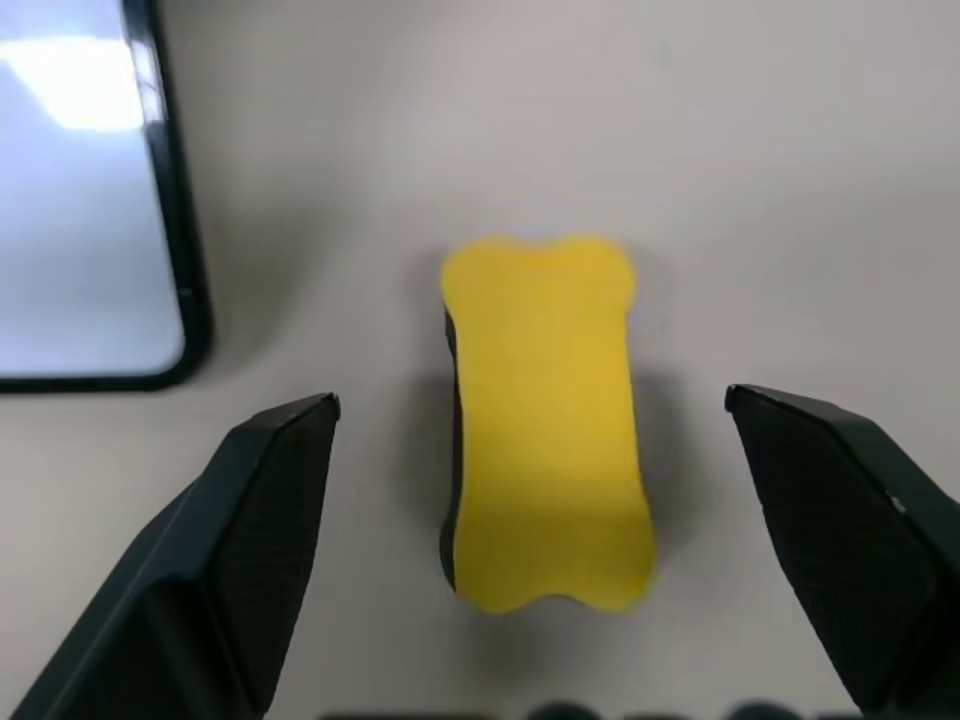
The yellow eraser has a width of 3.1cm.
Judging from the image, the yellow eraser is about 6.0cm long.
